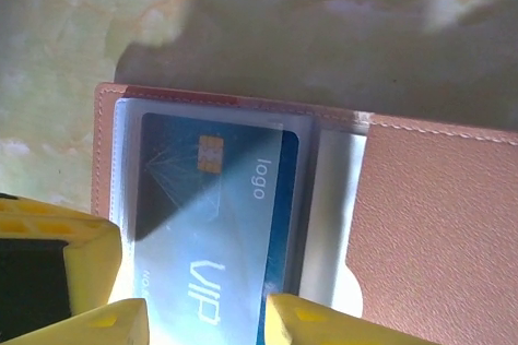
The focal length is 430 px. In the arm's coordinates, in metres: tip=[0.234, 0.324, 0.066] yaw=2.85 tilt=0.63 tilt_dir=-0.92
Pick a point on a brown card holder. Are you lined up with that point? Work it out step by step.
Brown card holder: pixel (447, 215)
Where the gripper would land if lowered straight down: (269, 265)
Offset right in the picture ≈ 0.044 m
Offset up in the picture ≈ 0.015 m
Picture right, in the arm's axes = (cos(yaw), sin(yaw)) = (cos(2.85), sin(2.85)) = (-0.958, 0.287)
Picture up, in the arm's axes = (-sin(yaw), cos(yaw)) = (-0.287, -0.958)
Move = offset right × picture right + offset up × picture up = 0.044 × (-0.958, 0.287) + 0.015 × (-0.287, -0.958) = (-0.046, -0.002) m
New position = tip + move = (0.234, 0.324) + (-0.046, -0.002) = (0.188, 0.322) m
Distance to move = √((-0.046)² + (-0.002)²) = 0.046 m
Lined up (within 0.02 m)? 0.046 ≥ 0.02, so no
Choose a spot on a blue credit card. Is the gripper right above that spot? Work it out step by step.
Blue credit card: pixel (205, 215)
Where the gripper would land if lowered straight down: (269, 265)
Offset right in the picture ≈ -0.020 m
Offset up in the picture ≈ 0.013 m
Picture right, in the arm's axes = (cos(yaw), sin(yaw)) = (cos(2.85), sin(2.85)) = (-0.958, 0.287)
Picture up, in the arm's axes = (-sin(yaw), cos(yaw)) = (-0.287, -0.958)
Move = offset right × picture right + offset up × picture up = -0.020 × (-0.958, 0.287) + 0.013 × (-0.287, -0.958) = (0.015, -0.018) m
New position = tip + move = (0.234, 0.324) + (0.015, -0.018) = (0.249, 0.306) m
Distance to move = √(0.015² + (-0.018)²) = 0.023 m
Lined up (within 0.02 m)? 0.023 ≥ 0.02, so no
